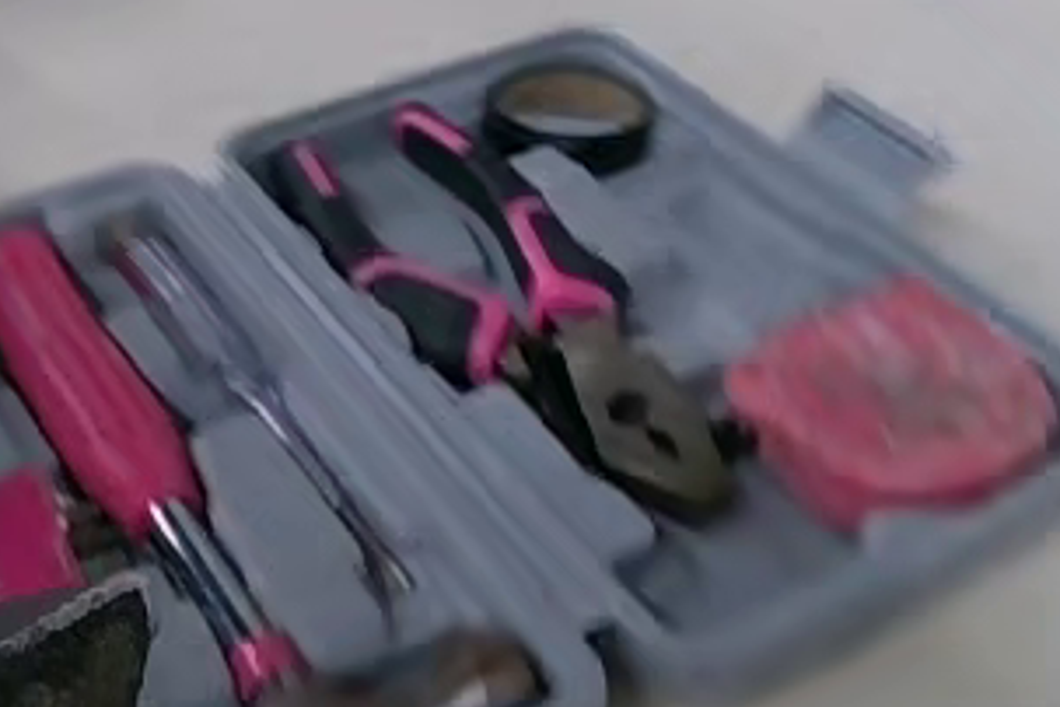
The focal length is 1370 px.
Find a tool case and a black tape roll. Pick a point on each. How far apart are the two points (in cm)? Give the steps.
Tool case: at (739, 232), depth ≈ 32.0 cm
Black tape roll: at (575, 110), depth ≈ 34.4 cm
Gap in the image plane ≈ 5.2 cm
Depth gap = 34.4 - 32.0 = 2.4 cm
Distance = √(gap in the image plane² + depth gap²) = √(5.2² + 2.4²) = 5.7 cm
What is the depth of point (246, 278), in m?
0.297
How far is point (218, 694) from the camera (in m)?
0.228
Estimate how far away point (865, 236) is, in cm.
30.4
